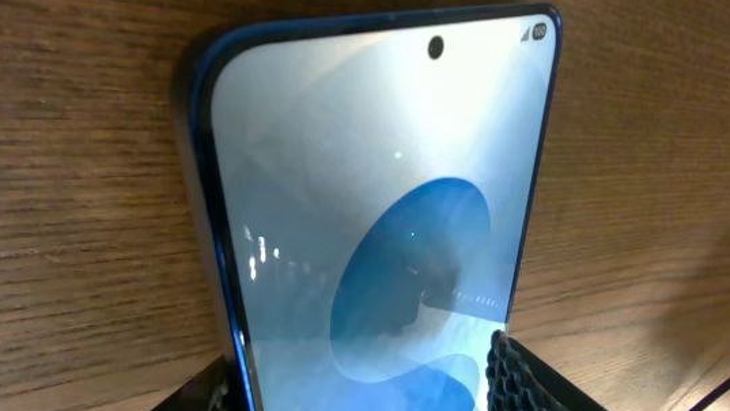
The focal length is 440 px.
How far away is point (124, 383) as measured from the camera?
8.9 cm

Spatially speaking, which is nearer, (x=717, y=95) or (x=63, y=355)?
(x=63, y=355)

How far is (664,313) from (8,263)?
0.216m

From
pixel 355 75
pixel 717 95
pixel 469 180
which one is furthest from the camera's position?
pixel 717 95

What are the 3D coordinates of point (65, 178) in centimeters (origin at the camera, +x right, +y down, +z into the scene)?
(-4.6, -0.4, 6.9)

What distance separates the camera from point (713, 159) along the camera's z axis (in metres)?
0.145

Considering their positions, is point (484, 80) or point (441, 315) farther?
point (441, 315)

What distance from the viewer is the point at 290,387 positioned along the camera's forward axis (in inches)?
3.26

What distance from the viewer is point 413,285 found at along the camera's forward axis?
9.0 centimetres

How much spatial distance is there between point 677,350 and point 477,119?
0.199 m

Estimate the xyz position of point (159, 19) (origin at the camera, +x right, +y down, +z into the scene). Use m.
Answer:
(-0.030, -0.027, 0.065)

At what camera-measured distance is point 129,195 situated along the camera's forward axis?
74mm

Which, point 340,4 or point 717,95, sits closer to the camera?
point 340,4

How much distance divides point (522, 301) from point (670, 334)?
11.3 cm

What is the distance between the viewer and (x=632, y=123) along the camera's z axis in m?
0.119

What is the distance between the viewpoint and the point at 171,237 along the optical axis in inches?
3.14

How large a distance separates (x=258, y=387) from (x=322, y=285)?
0.85 inches

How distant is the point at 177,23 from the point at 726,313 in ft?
0.880

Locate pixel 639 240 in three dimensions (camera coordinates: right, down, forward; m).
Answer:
(0.094, 0.012, 0.147)

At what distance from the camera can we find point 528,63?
0.081 metres

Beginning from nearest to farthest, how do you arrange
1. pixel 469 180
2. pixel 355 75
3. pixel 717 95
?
pixel 355 75 < pixel 469 180 < pixel 717 95

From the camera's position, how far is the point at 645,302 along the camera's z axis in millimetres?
169
